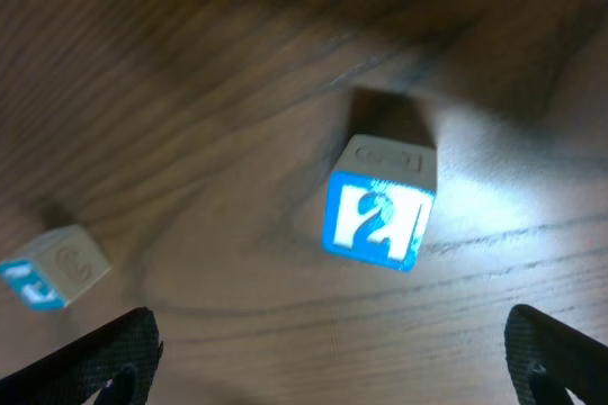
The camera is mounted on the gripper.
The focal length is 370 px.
how much do we shift the wrist sideways to center the fingers on the block at 55,268
Reply in plain English.
The horizontal offset in the image from the tool tip to the block at 55,268 is 131 millimetres to the left.

